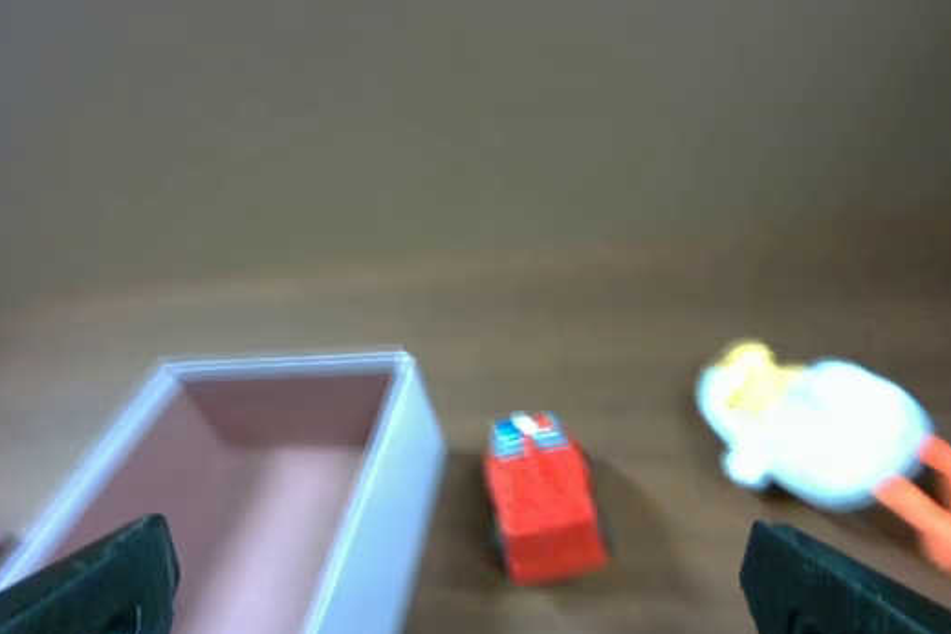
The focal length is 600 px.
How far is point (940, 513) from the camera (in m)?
0.29
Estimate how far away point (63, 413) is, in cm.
56.9
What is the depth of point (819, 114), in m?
0.49
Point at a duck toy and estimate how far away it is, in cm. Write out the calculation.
Location: (823, 429)
Edge pixels: (835, 512), (890, 382)
Apparent span = √((890 − 835)² + (512 − 382)²) = 141 px
Actual span ≈ 7.3 cm
Distance from the camera = focal length × actual span ÷ apparent span = 600 × 7.3 ÷ 141 = 31.1 cm
